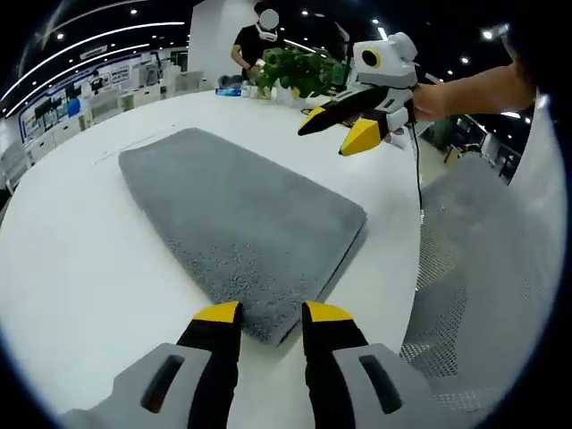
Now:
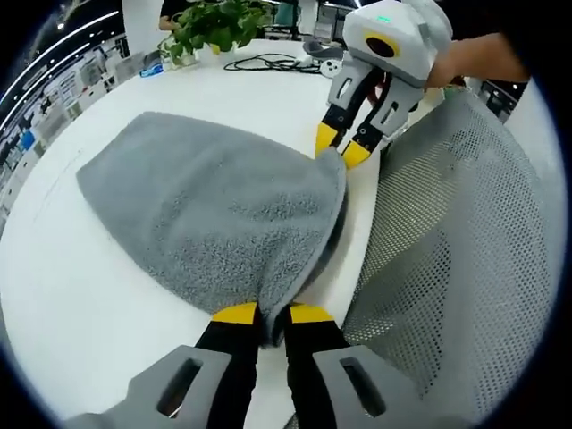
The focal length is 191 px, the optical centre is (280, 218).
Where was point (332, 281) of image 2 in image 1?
[409, 241]
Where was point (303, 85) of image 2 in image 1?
hidden
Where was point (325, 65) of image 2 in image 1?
hidden
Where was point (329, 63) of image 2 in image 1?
hidden
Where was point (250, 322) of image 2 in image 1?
on the gripper
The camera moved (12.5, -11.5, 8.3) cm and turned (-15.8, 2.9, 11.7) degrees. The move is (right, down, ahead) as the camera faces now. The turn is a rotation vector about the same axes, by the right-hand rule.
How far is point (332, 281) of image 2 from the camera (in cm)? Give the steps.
Same point in image 1: (409, 241)
Lens distortion: too large to triangulate
Depth ≈ 14.0 cm
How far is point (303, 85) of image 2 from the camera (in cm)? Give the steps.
Same point in image 1: hidden, so can't triangulate
Depth ≈ 35.6 cm
